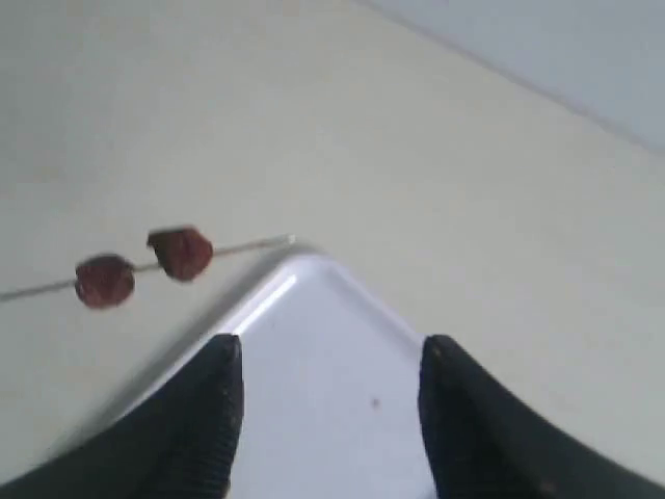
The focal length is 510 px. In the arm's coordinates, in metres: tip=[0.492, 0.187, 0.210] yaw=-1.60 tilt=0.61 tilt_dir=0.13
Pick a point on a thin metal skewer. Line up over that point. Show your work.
Thin metal skewer: pixel (285, 239)
Where the gripper would land: (358, 361)
Offset right in the picture: about -0.055 m
Offset up in the picture: about 0.085 m
Picture right, in the arm's axes = (cos(yaw), sin(yaw)) = (cos(-1.60), sin(-1.60)) = (-0.029, -1.000)
Picture up, in the arm's axes = (-sin(yaw), cos(yaw)) = (1.000, -0.029)
Move = offset right * picture right + offset up * picture up = -0.055 * (-0.029, -1.000) + 0.085 * (1.000, -0.029) = (0.087, 0.053) m
Target = tip + move = (0.492, 0.187) + (0.087, 0.053) = (0.579, 0.240) m
Distance to move = sqrt(0.087^2 + 0.053^2) = 0.102 m
Lined up already (within 0.02 m)? 0.102 >= 0.02, so no
